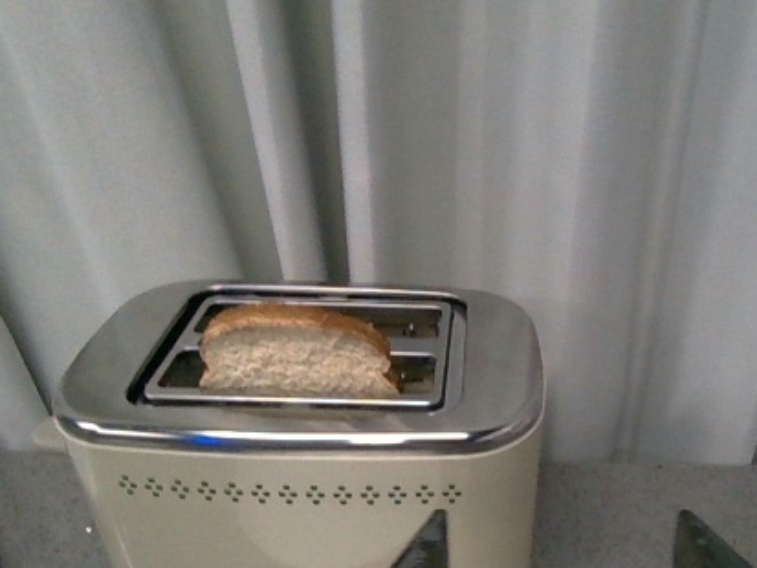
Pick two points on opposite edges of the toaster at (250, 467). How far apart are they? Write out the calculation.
True size ≈ 23.0 cm
Opposite edges: (74, 464), (536, 474)
Size in pixels = √((536 - 74)² + (474 - 464)²) = 462 px
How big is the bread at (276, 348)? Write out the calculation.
True size ≈ 9.2 cm
Opposite edges: (200, 346), (389, 353)
Size in pixels = √((389 - 200)² + (353 - 346)²) = 189 px
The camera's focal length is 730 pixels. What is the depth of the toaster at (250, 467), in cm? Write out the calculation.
Distance = focal length · true size / size in pixels = 730 · 23.0 / 462 = 36.3 cm
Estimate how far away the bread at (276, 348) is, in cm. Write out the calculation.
Distance = focal length · true size / size in pixels = 730 · 9.2 / 189 = 35.5 cm
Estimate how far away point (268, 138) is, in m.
0.466
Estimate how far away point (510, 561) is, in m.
0.412
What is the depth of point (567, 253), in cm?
51.3
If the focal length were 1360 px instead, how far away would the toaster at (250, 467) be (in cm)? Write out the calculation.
Distance = focal length · true size / size in pixels = 1360 · 23.0 / 462 = 67.7 cm
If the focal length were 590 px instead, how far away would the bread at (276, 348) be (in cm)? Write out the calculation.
Distance = focal length · true size / size in pixels = 590 · 9.2 / 189 = 28.7 cm
